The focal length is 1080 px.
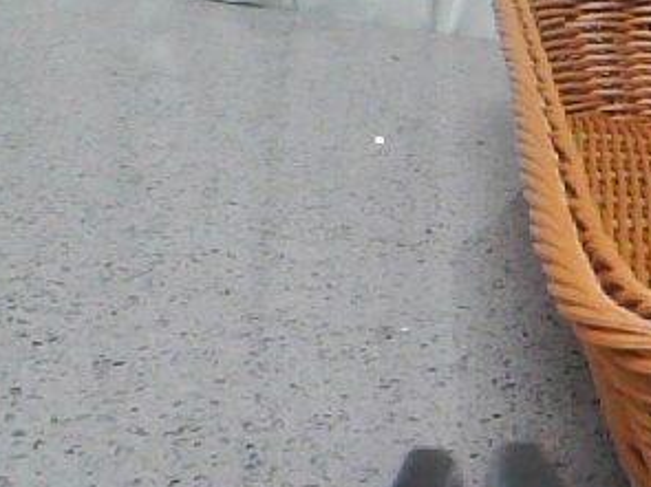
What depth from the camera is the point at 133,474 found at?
247mm

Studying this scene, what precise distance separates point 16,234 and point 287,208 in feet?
0.289

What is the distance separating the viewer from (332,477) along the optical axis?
250 mm

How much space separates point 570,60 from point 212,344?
9.36 inches

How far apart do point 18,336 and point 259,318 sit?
0.205 feet

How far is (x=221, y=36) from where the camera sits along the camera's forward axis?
1.878ft

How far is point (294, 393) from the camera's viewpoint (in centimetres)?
28.0

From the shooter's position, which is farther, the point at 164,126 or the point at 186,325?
the point at 164,126

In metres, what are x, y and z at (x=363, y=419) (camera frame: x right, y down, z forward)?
(0.009, 0.044, 0.270)

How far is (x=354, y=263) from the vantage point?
1.146ft

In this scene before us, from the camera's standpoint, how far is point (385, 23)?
2.061 ft

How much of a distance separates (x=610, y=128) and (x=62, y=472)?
0.290 metres

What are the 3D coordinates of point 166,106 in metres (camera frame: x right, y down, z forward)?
(-0.065, -0.057, 0.469)

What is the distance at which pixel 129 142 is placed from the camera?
0.429 metres

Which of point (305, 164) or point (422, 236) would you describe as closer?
point (422, 236)

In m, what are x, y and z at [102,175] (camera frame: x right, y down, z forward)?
(-0.077, -0.024, 0.398)

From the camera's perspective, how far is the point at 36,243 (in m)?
0.347

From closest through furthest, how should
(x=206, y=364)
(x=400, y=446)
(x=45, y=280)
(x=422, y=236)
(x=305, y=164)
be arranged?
(x=400, y=446) → (x=206, y=364) → (x=45, y=280) → (x=422, y=236) → (x=305, y=164)

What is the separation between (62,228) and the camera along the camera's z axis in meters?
0.358

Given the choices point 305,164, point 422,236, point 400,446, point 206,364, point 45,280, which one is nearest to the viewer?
point 400,446

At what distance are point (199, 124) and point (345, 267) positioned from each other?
134 mm

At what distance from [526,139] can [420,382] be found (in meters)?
0.070

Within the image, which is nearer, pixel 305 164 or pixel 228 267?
pixel 228 267
